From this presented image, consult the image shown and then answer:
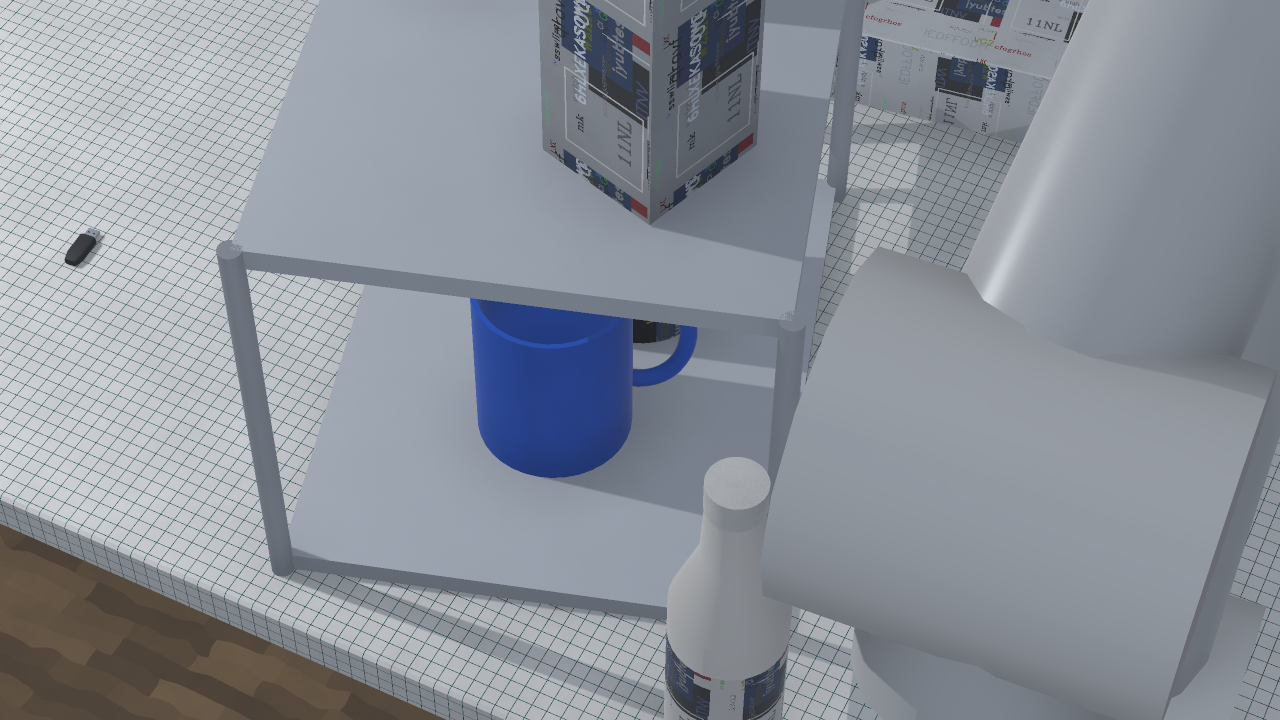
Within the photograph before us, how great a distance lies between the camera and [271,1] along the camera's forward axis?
5.563 feet

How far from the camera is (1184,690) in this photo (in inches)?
45.92

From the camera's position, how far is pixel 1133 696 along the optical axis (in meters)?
0.700

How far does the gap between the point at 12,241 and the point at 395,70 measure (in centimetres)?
38.3

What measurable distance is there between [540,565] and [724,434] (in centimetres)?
13.7

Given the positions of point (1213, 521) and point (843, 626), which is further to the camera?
point (843, 626)

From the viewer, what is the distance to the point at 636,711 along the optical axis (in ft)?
4.403

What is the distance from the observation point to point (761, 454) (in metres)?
1.437

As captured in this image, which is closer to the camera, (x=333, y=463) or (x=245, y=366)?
(x=245, y=366)

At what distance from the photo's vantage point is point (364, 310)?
150.4 cm

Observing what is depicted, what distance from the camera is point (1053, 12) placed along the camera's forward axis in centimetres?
160.6

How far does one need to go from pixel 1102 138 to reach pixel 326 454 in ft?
2.584

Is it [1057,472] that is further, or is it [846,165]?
[846,165]

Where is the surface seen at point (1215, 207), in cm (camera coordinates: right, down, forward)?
(16.0, -4.2, 71.1)

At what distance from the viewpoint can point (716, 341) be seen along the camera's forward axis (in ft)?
4.891

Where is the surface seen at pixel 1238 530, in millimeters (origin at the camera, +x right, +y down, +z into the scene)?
(247, 70, 1051)

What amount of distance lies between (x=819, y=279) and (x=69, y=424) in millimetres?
446

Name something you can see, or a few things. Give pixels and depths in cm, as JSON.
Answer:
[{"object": "bottle", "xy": [727, 609], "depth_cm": 118.9}, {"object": "plug", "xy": [81, 247], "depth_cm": 154.3}]
